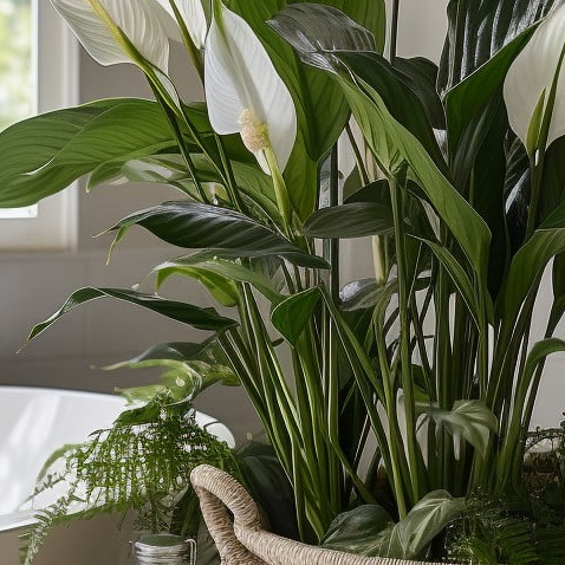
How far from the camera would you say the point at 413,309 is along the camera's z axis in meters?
1.33

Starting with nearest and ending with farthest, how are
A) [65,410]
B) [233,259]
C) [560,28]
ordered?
[560,28] → [233,259] → [65,410]

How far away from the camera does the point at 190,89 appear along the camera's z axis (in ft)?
9.79

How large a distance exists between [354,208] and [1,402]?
4.82ft

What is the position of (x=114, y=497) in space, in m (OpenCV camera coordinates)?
(-0.20, 0.25, 1.61)

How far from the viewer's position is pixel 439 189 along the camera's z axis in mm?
1134

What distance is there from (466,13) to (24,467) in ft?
4.91

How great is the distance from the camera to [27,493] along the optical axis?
94.7 inches

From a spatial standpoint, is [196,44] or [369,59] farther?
[196,44]

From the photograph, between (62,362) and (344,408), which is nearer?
(344,408)

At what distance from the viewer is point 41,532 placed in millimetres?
1609

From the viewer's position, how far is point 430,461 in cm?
137

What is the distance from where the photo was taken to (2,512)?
2.48 metres

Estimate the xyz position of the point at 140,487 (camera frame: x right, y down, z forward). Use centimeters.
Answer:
(-17, 24, 160)

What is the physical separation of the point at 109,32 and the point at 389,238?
1.12 ft

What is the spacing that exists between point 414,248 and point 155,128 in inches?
11.4

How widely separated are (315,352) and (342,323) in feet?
0.35

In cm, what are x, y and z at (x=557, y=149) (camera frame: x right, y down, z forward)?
(26, -13, 133)

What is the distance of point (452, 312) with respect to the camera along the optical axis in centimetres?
228

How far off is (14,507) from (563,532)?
1405mm

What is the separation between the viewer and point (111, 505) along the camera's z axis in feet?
5.25

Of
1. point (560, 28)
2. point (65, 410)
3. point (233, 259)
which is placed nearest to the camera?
point (560, 28)

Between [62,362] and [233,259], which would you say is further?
[62,362]
